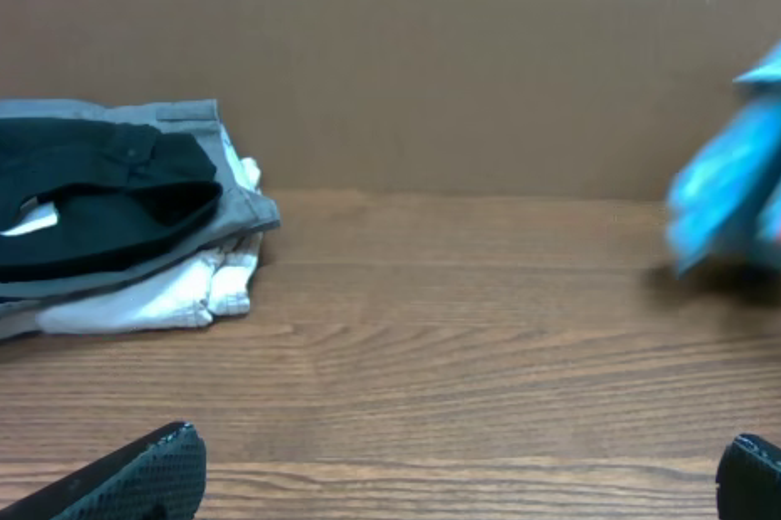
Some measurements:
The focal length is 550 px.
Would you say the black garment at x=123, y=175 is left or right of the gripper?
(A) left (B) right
(A) left

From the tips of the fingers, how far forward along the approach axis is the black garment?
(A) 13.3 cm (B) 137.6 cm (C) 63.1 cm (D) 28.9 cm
(D) 28.9 cm

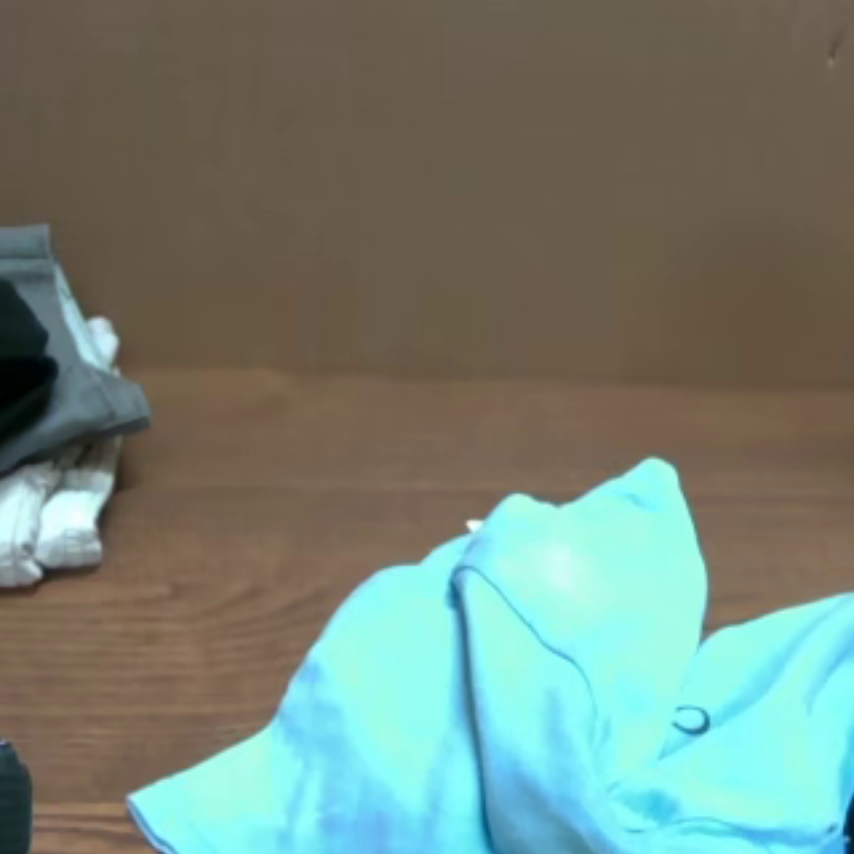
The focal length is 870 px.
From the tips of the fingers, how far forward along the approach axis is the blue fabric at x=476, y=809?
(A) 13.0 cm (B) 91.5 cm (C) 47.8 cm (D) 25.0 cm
(A) 13.0 cm

